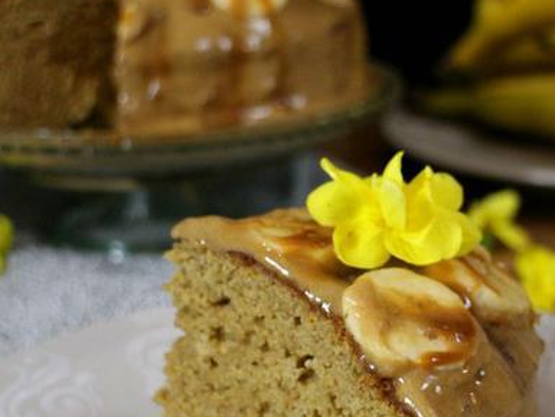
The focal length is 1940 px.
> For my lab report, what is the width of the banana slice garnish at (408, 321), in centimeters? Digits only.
2.7
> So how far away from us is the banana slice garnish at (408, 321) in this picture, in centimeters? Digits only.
49.8
